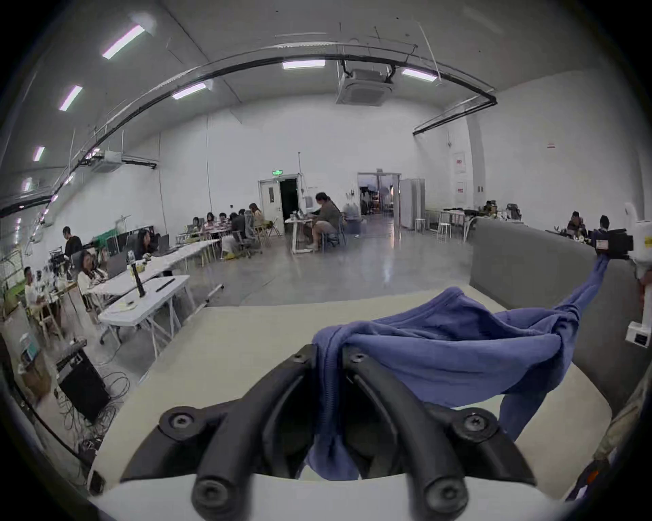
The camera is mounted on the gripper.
**Question:** Could you figure out which of the point at (x=225, y=380) and the point at (x=379, y=154) is farther away? Tell me briefly.
**Answer:** Looks like the point at (x=379, y=154).

**Question:** What is the depth value of the point at (x=451, y=167)? Tell me briefly.
**Answer:** Approximately 6.38 meters.

**Question:** In three-dimensional space, how far apart are the point at (x=225, y=380) and the point at (x=367, y=101)? Tell me briefly.
**Answer:** Roughly 4.74 meters.

